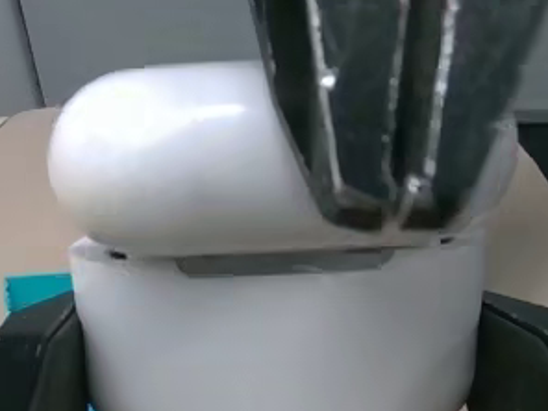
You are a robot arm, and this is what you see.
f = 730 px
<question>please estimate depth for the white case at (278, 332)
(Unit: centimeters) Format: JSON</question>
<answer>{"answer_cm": 8.1}</answer>
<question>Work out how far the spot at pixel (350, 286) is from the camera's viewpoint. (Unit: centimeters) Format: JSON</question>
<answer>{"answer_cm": 8.0}</answer>
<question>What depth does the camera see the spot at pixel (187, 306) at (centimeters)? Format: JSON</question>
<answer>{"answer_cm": 8.0}</answer>
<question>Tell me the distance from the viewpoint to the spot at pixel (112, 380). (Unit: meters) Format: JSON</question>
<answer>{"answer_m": 0.084}</answer>
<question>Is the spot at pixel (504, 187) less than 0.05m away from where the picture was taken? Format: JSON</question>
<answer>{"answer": false}</answer>
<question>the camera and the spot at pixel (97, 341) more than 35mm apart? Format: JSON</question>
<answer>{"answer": true}</answer>
